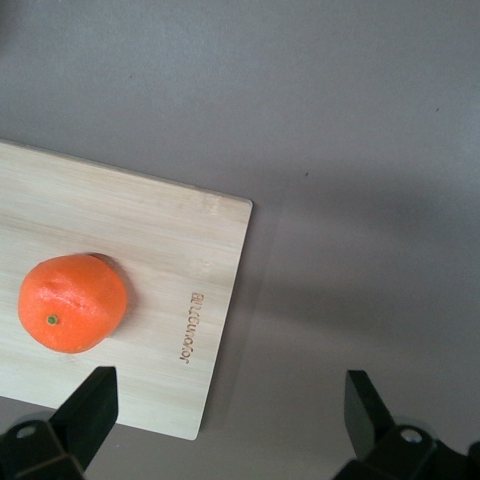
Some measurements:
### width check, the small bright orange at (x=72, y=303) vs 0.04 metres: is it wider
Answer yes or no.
yes

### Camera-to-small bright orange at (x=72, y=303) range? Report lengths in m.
The depth is 0.274 metres.

